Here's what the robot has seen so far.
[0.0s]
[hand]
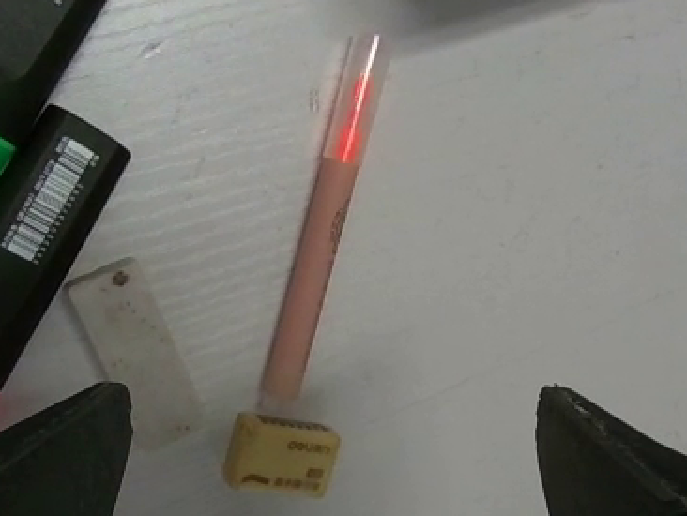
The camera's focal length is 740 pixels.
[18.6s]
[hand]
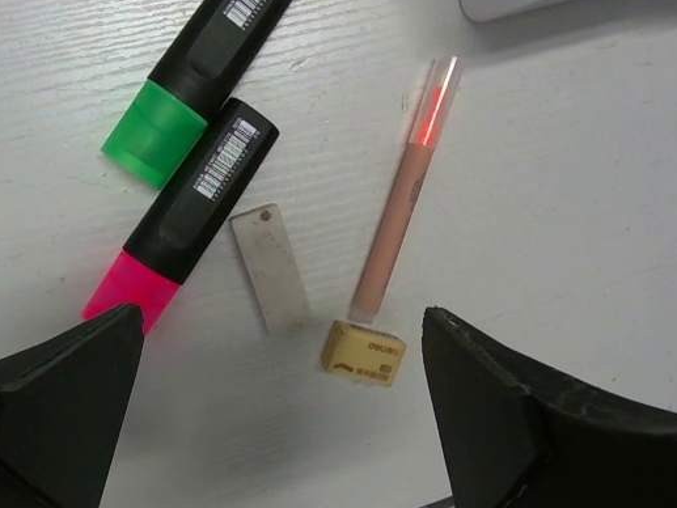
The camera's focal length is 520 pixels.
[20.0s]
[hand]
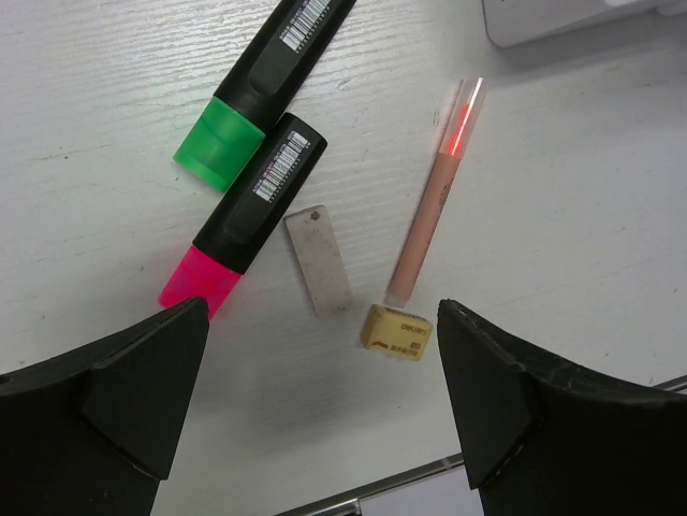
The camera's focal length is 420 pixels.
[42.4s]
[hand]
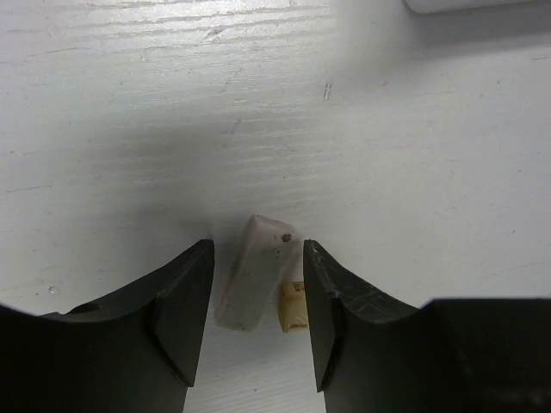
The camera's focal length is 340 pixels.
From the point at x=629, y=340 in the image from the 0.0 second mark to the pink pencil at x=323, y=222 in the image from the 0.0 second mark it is 14.9cm.
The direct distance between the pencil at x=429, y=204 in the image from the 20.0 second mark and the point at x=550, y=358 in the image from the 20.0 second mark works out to 13.0cm.
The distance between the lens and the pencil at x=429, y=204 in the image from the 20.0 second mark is 21.0cm.
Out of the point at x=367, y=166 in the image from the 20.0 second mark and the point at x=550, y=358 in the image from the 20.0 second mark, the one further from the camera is the point at x=367, y=166 in the image from the 20.0 second mark.
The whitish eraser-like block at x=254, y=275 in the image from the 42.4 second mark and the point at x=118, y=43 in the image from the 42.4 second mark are 10.6cm apart.
